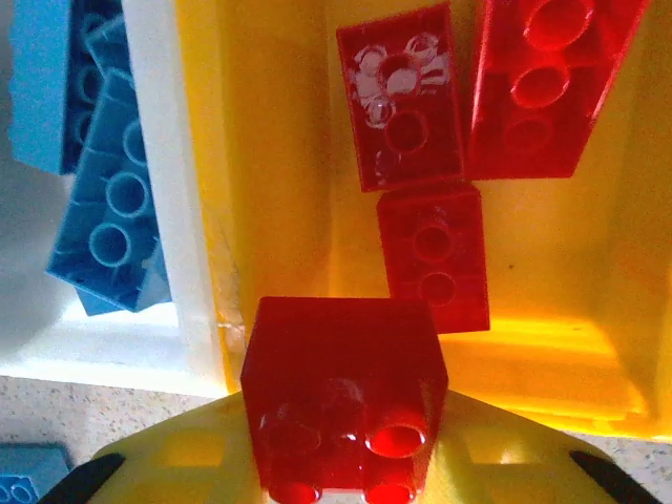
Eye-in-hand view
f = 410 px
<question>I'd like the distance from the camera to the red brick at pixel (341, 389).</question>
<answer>0.067 m.</answer>
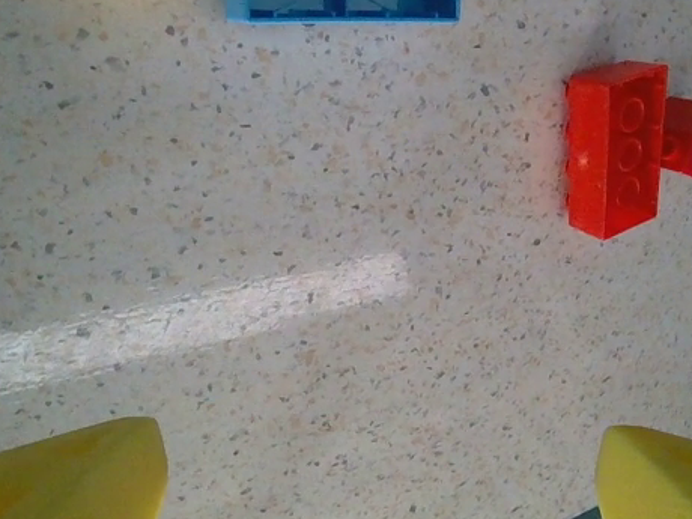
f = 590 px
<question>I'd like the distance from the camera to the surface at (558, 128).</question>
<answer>0.230 m.</answer>
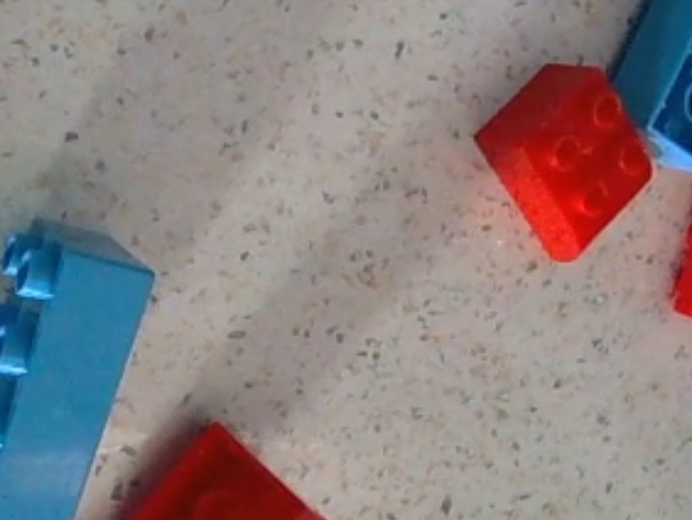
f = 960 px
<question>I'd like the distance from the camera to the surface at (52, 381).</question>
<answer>0.184 m.</answer>
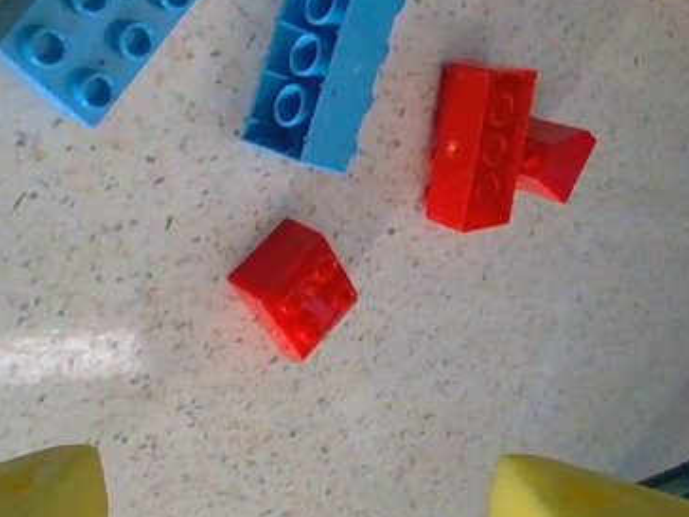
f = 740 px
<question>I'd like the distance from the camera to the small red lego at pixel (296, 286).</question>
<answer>0.245 m.</answer>
